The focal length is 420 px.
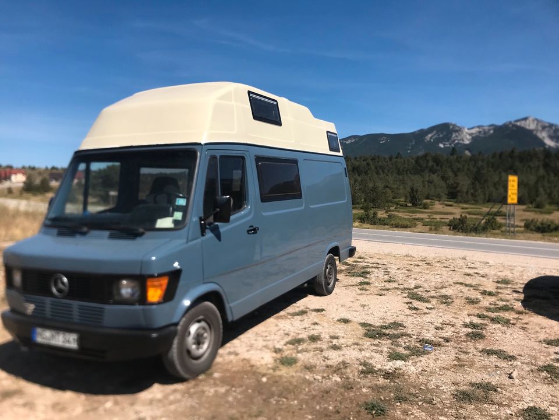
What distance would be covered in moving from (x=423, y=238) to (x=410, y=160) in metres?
54.2

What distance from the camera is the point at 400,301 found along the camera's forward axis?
7711mm

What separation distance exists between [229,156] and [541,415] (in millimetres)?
4025

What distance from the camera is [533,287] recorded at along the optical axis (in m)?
9.25

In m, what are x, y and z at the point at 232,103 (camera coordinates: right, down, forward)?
(-0.58, -1.29, 5.07)

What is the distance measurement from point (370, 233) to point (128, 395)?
1911 centimetres

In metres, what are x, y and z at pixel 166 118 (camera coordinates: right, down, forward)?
(-1.27, -1.04, 4.71)

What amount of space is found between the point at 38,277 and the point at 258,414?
2.38 metres

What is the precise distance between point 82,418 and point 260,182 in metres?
3.21

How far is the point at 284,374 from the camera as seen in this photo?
4.53 metres

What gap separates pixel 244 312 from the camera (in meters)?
5.01

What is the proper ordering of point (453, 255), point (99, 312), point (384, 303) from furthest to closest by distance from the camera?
1. point (453, 255)
2. point (384, 303)
3. point (99, 312)

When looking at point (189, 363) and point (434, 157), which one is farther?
point (434, 157)

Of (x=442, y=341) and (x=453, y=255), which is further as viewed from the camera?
(x=453, y=255)

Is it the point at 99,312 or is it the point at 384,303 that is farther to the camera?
the point at 384,303

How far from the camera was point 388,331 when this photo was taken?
600cm

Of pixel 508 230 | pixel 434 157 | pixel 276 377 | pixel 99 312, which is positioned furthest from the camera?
pixel 434 157

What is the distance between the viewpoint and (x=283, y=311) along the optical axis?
686 cm

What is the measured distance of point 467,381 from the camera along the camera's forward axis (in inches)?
176

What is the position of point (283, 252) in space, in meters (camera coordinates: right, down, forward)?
(0.05, 0.60, 5.89)

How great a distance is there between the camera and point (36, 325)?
3816mm

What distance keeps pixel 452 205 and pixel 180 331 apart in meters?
55.4

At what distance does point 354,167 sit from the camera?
2983 centimetres
